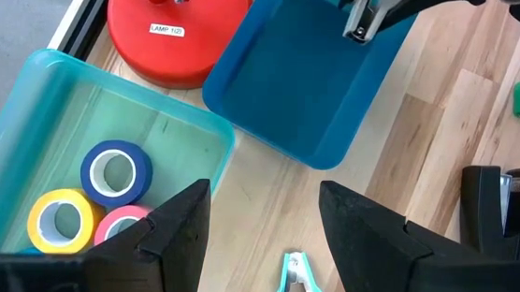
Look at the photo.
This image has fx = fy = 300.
left or right of the jaws: the blue stapler remover
right
Distance from the jaw tips to the yellow roll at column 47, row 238 along the approach axis? I need it in cm. Round it. Just the number.
13
how far do I still have to push forward to be even with the blue stapler remover
I need it in cm. Round it. Just the number.
13
Relative to where the hand is now, is the teal bin at column 74, row 107 left or right?
left
